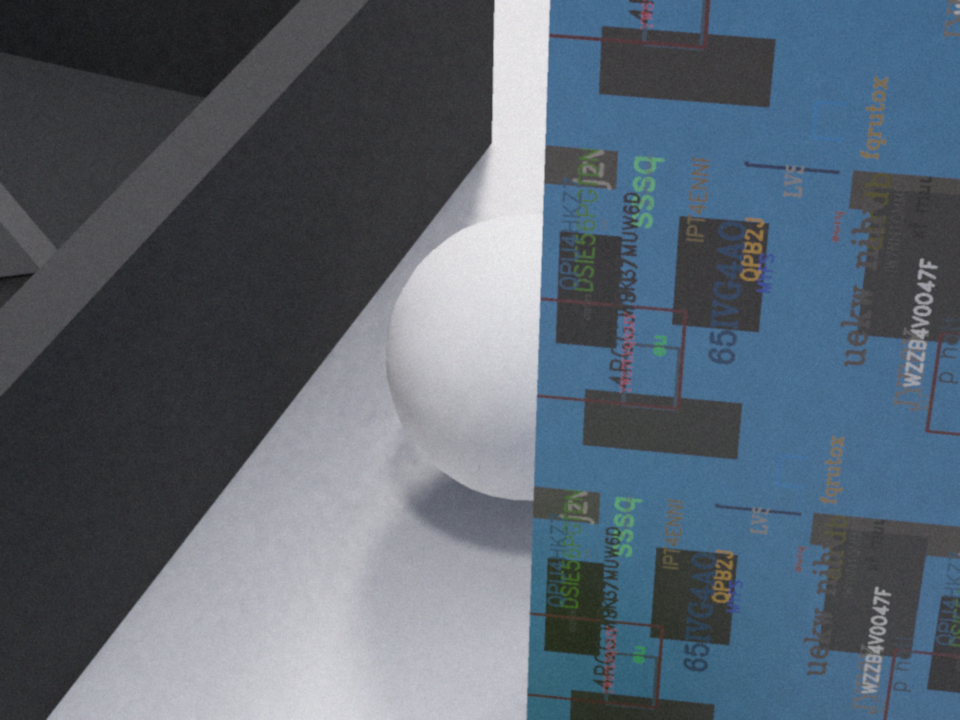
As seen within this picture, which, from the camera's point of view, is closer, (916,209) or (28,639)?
(916,209)

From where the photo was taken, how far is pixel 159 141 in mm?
625

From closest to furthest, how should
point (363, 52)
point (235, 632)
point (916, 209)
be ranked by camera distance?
1. point (916, 209)
2. point (235, 632)
3. point (363, 52)

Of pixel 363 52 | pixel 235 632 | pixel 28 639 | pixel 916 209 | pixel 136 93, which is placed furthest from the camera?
pixel 136 93

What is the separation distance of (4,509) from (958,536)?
0.162 metres

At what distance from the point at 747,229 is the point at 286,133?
186 millimetres

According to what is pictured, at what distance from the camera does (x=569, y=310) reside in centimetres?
35.2

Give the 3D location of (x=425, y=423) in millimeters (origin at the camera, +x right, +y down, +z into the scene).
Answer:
(-10, 12, 497)

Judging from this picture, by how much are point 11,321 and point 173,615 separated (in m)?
0.079

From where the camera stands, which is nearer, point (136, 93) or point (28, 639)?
point (28, 639)

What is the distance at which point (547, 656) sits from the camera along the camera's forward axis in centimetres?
39.0

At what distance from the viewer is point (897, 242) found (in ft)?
1.112

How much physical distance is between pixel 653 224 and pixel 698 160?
1.2 centimetres

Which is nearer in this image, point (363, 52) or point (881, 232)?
point (881, 232)

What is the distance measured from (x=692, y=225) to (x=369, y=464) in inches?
7.82

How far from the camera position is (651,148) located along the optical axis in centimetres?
33.5

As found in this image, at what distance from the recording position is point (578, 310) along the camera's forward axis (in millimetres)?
352

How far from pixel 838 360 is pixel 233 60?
1.018 ft

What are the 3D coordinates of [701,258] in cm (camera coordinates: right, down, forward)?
(3.0, -1.4, 34.4)

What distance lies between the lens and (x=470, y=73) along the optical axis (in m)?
0.605

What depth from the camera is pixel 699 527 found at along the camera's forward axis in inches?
14.63

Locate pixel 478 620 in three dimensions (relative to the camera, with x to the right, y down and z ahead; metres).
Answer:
(0.000, 0.050, 0.491)

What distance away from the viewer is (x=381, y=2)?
21.29 inches
